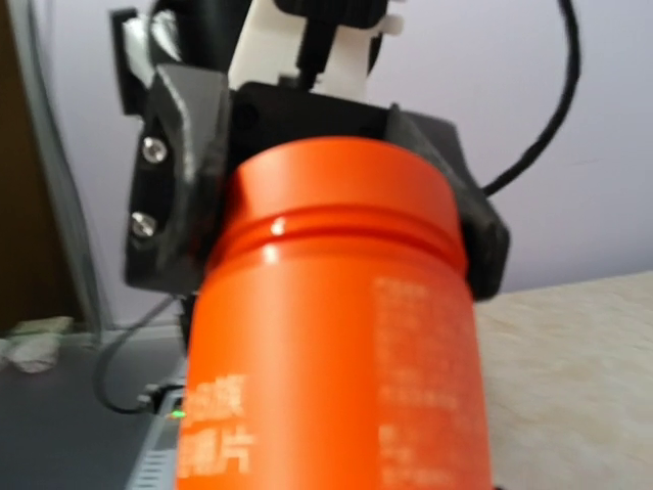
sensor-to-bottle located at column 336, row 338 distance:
6.8 centimetres.
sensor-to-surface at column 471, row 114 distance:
71.6 centimetres.
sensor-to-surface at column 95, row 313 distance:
78.6 centimetres.
